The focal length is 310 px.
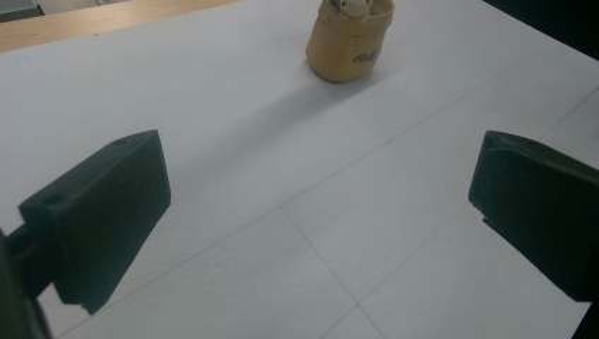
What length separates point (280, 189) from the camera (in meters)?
0.26

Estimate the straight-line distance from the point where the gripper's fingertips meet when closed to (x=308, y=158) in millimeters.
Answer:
175

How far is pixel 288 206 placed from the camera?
24.9cm

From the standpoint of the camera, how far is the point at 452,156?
309 mm

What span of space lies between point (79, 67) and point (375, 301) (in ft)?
1.16

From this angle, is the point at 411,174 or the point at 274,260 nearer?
the point at 274,260

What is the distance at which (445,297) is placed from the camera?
8.76 inches

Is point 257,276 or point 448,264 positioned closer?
point 257,276

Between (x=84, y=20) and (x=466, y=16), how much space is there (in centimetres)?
56.9

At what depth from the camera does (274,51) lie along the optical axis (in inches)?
14.71

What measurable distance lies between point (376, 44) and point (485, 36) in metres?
0.26

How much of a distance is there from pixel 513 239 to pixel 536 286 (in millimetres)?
220

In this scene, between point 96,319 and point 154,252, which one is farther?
point 154,252

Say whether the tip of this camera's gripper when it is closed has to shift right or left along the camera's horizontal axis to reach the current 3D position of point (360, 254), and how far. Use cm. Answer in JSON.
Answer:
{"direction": "right", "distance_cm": 4.2}

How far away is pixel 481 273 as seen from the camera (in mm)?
237

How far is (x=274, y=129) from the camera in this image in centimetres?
29.8

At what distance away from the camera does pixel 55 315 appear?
0.18 m

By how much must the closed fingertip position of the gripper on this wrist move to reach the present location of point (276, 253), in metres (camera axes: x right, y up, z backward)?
(-0.022, -0.066, -0.117)

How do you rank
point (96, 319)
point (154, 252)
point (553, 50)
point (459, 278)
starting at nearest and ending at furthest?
point (96, 319)
point (154, 252)
point (459, 278)
point (553, 50)

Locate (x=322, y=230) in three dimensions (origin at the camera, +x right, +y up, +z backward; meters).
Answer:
(0.018, -0.048, -0.241)

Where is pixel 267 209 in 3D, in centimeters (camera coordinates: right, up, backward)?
(-2.5, -3.2, -24.5)

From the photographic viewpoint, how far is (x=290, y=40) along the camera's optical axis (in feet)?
1.29

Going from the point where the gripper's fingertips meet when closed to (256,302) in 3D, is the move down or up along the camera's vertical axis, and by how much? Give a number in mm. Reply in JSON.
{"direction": "down", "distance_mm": 93}

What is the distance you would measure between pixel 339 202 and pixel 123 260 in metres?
0.20

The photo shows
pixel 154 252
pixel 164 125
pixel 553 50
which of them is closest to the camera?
pixel 154 252

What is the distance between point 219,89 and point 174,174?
0.11m

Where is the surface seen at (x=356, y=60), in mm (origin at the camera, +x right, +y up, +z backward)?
(61, 117, -327)
